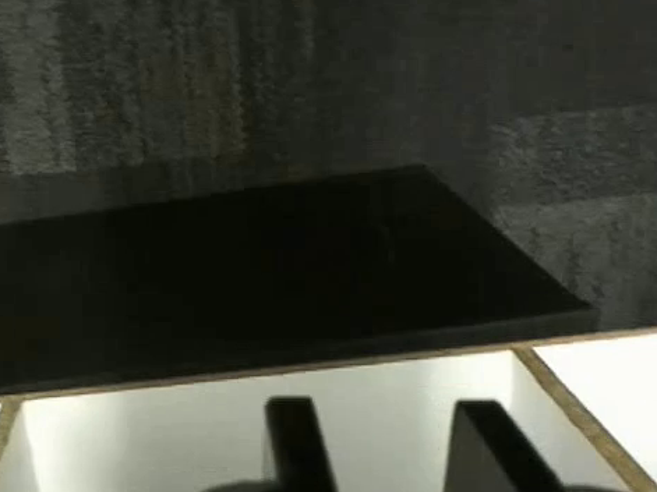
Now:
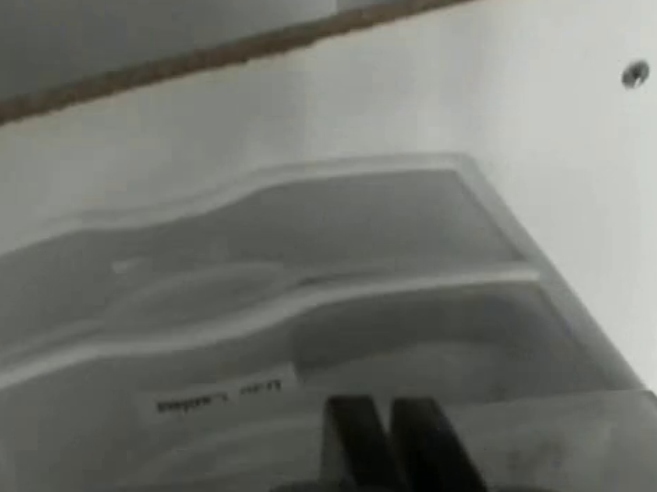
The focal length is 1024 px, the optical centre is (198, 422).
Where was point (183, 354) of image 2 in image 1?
out of view
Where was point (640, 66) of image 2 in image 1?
out of view
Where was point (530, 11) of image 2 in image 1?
out of view
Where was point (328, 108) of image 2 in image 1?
out of view
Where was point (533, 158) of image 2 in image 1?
out of view
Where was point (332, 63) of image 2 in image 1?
out of view
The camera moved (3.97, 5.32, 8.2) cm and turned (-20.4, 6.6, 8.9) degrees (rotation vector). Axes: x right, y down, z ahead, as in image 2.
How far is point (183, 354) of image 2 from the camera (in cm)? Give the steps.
Match in image 1: out of view, so can't triangulate
Estimated depth ≈ 22.3 cm
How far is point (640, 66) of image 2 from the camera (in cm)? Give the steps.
Match in image 1: out of view, so can't triangulate
Estimated depth ≈ 28.6 cm
